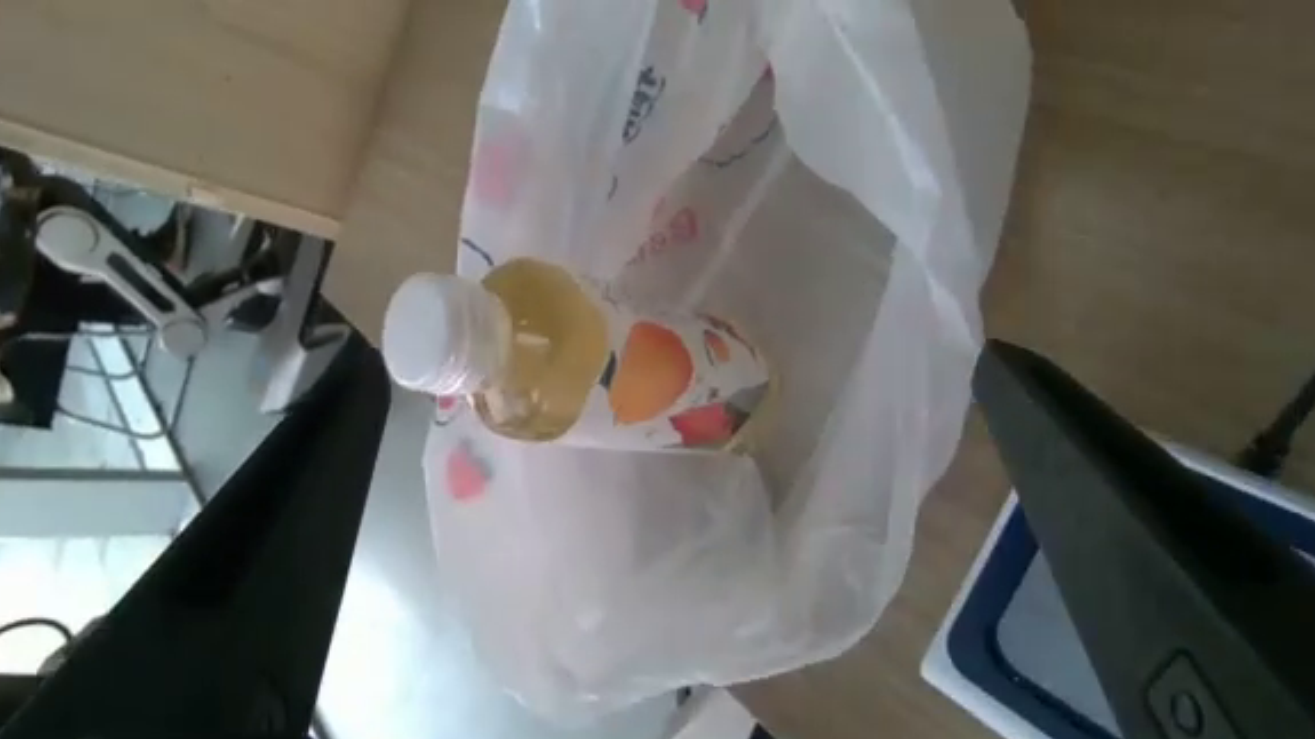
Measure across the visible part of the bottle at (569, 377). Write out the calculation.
Real size ≈ 5.8 cm
Edge pixels: (549, 441), (598, 290)
Apparent size = √((598 - 549)² + (441 - 290)²) = 159 px
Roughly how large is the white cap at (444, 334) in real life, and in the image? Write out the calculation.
Real size ≈ 3.9 cm
Edge pixels: (386, 325), (505, 345)
Apparent size = √((505 - 386)² + (345 - 325)²) = 121 px
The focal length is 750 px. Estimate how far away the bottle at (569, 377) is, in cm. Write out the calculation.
Depth = focal length × real size / apparent size = 750 × 5.8 / 159 = 27.4 cm
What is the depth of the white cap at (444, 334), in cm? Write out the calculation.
Depth = focal length × real size / apparent size = 750 × 3.9 / 121 = 24.2 cm
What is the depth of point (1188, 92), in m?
0.24
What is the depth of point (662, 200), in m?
0.37
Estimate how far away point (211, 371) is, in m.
2.58
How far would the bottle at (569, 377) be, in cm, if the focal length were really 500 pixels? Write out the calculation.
Depth = focal length × real size / apparent size = 500 × 5.8 / 159 = 18.2 cm
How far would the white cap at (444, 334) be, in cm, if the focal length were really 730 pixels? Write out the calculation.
Depth = focal length × real size / apparent size = 730 × 3.9 / 121 = 23.5 cm
